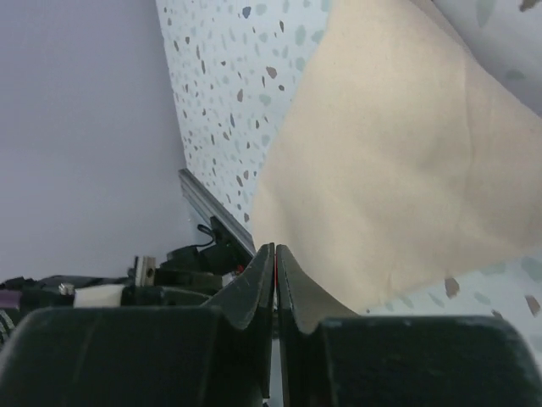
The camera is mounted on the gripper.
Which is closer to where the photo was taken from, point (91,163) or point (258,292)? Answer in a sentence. Between point (91,163) and point (258,292), the one more in the foreground is point (258,292).
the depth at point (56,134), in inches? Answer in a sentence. From the viewpoint of this photo, point (56,134) is 24.9 inches away.
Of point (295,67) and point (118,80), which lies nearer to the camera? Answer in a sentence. Comparing point (295,67) with point (118,80), the nearer to the camera is point (295,67).
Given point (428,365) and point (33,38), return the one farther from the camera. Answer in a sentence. Comparing point (33,38) and point (428,365), the more distant object is point (33,38).
